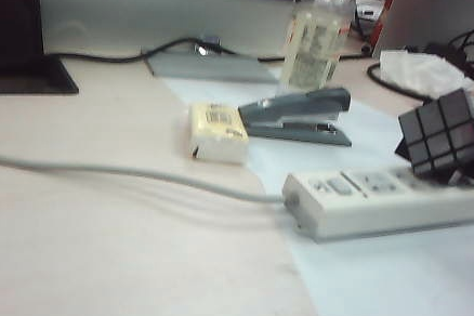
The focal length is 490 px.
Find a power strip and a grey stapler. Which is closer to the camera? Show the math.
Power strip: pixel (333, 203), depth ~ 37.7 cm
Grey stapler: pixel (302, 117), depth ~ 53.4 cm
Comparison: 37.7 < 53.4
Closer to the camera: power strip
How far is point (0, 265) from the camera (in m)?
0.312
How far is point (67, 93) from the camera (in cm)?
54.3
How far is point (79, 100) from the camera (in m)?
0.537
